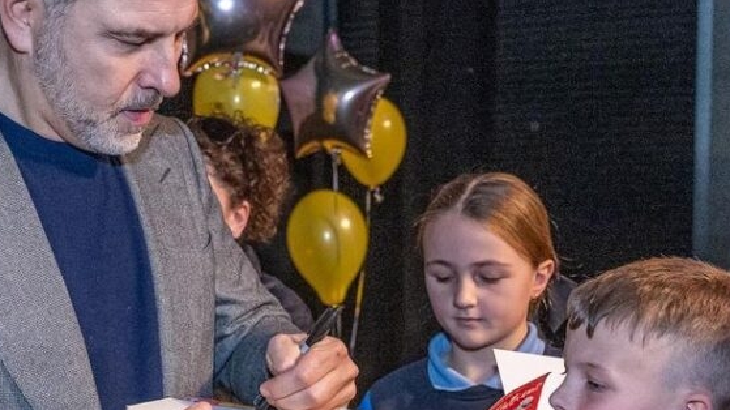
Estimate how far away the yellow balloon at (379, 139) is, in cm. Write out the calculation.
Endpoints: (402, 115), (352, 178)
True size ≈ 29.9 cm
Size in pixels = sqrt((402 - 352)^2 + (178 - 115)^2) = 80 px
Focal length ≈ 1390 px
Depth = focal length * true size / size in pixels = 1390 * 29.9 / 80 = 519.5 cm
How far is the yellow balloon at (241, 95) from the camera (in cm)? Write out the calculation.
Endpoints: (190, 95), (281, 95)
True size ≈ 30.4 cm
Size in pixels = 281 - 190 = 91 px
Depth = focal length * true size / size in pixels = 1390 * 30.4 / 91 = 464.4 cm
